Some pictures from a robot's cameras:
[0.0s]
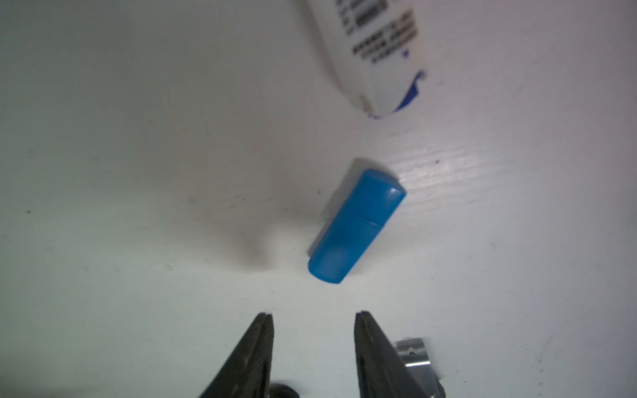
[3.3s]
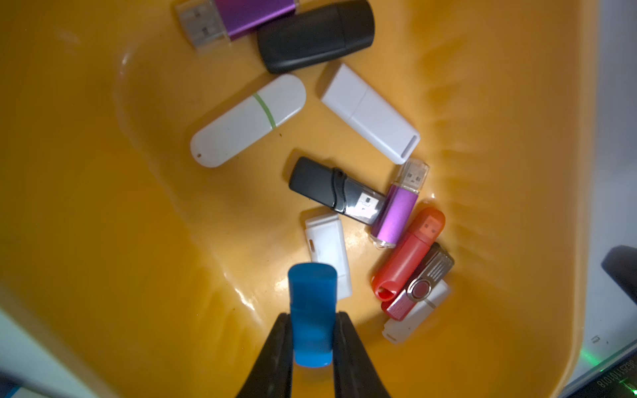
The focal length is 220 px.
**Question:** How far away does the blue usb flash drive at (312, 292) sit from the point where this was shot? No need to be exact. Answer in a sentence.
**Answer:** It's roughly 8cm from the lens.

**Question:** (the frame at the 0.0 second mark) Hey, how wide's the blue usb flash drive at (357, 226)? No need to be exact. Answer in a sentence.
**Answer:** It measures about 2cm.

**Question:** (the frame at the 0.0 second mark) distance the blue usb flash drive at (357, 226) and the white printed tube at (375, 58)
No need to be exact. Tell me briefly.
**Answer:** Roughly 5cm in a straight line.

